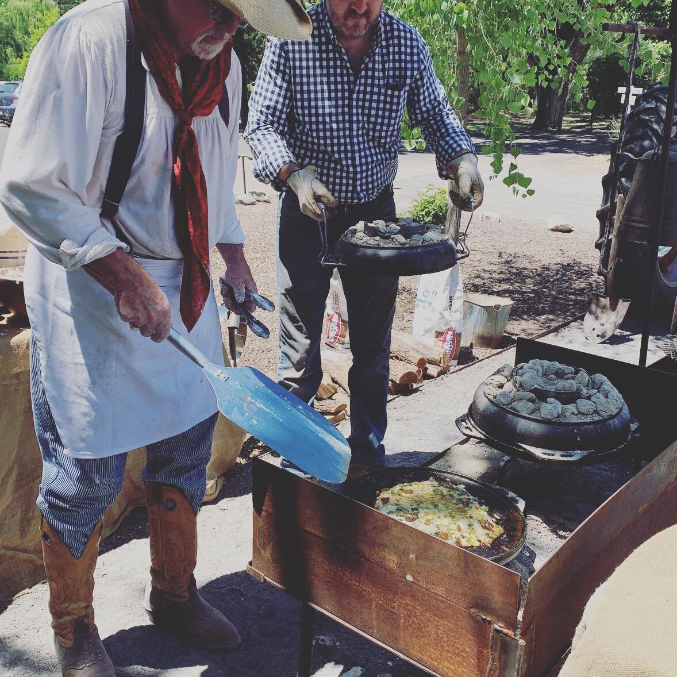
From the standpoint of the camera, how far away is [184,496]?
262cm

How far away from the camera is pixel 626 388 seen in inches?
126

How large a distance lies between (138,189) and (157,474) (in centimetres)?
93

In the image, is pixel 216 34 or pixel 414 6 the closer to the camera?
pixel 216 34

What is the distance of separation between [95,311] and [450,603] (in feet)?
3.89

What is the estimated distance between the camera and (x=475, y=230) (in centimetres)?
980

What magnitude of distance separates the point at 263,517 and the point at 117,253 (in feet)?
2.76

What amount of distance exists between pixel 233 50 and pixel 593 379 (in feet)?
5.52

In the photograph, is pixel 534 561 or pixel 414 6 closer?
pixel 534 561

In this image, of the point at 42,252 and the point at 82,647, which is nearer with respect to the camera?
the point at 42,252

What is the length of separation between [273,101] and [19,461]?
5.51 feet

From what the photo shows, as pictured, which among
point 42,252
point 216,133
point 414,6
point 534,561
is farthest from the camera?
point 414,6

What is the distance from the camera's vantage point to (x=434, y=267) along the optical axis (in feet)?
9.54

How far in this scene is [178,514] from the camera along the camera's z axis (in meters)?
2.63

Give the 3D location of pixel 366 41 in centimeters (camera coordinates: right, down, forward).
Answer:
(11, -119, 327)

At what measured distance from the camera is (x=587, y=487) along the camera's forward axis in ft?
11.4

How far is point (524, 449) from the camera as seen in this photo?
2652 millimetres

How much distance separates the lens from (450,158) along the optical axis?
133 inches

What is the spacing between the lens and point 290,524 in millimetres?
2217

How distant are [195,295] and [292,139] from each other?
1.25 m

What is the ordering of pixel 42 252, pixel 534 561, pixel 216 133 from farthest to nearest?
pixel 534 561
pixel 216 133
pixel 42 252

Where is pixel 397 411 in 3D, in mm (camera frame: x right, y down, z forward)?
(339, 419, 4714)

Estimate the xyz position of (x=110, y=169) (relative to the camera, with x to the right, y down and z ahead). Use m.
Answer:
(-0.59, -0.44, 2.10)
